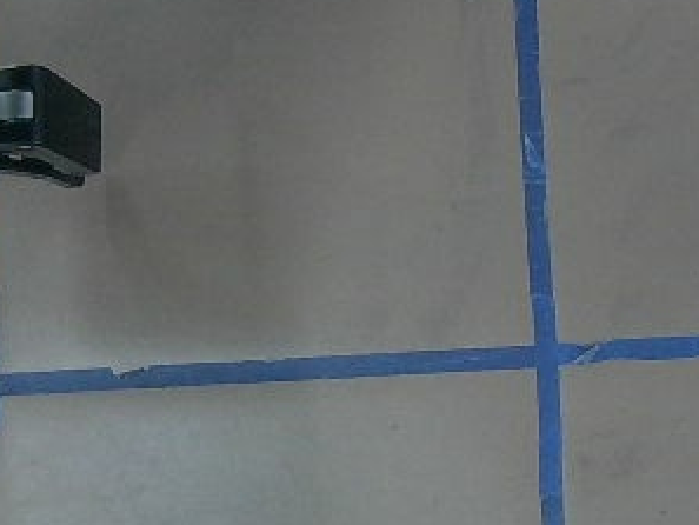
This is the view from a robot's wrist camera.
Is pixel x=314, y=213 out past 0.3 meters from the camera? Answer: yes
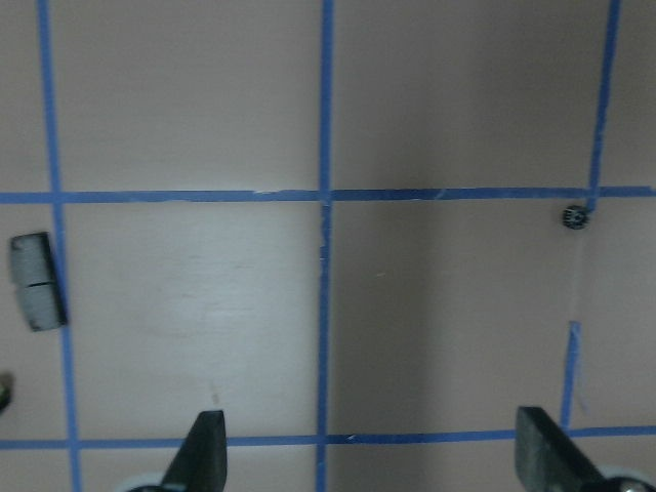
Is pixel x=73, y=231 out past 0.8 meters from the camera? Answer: no
